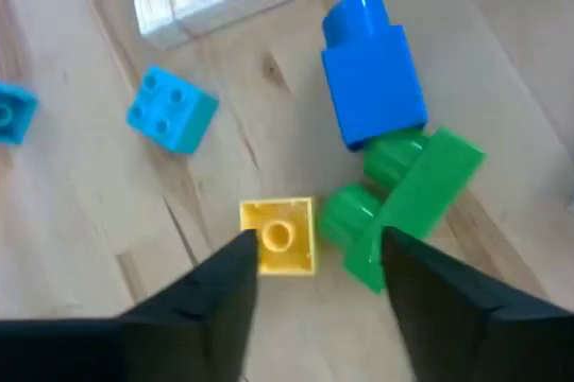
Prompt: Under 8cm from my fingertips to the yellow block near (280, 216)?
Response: yes

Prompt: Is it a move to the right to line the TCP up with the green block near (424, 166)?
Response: yes

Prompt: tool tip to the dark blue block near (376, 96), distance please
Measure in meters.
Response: 0.059m

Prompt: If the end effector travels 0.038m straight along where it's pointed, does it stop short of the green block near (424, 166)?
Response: no

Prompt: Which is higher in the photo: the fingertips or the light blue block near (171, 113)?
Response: the light blue block near (171, 113)

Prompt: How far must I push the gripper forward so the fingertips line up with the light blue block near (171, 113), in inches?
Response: 2.8in

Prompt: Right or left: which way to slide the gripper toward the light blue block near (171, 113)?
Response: left

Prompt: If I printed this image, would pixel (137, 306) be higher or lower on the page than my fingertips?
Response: lower

